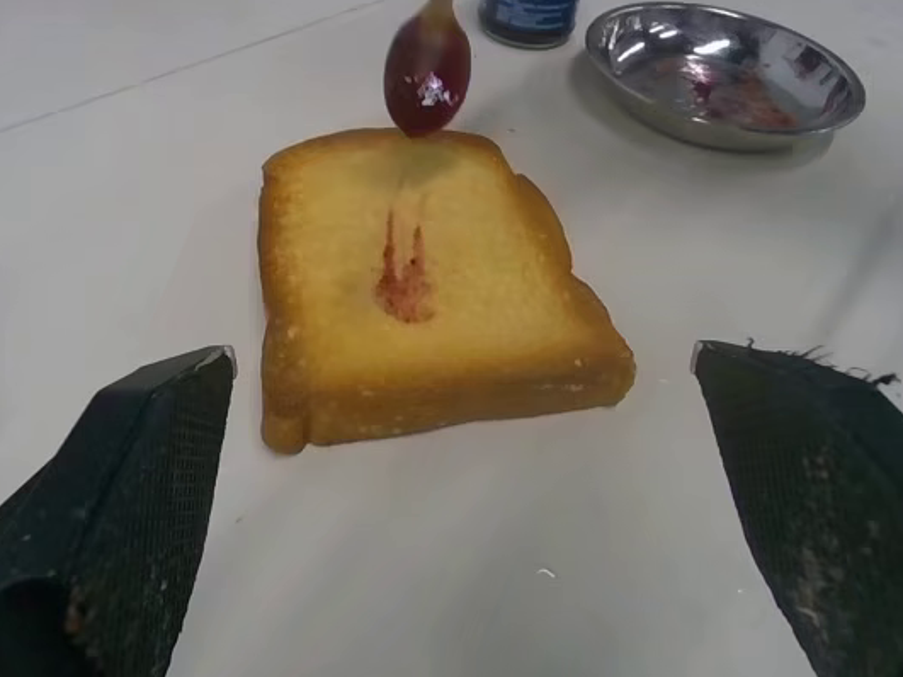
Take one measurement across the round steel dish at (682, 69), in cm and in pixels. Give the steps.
Physical size ~ 13.6 cm
Opposite edges: (586, 45), (860, 113)
Apparent size = sqrt((860 - 586)**2 + (113 - 45)**2) = 282 px
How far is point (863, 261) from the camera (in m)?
0.281
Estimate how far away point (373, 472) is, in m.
0.194
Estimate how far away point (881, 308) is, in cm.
26.1
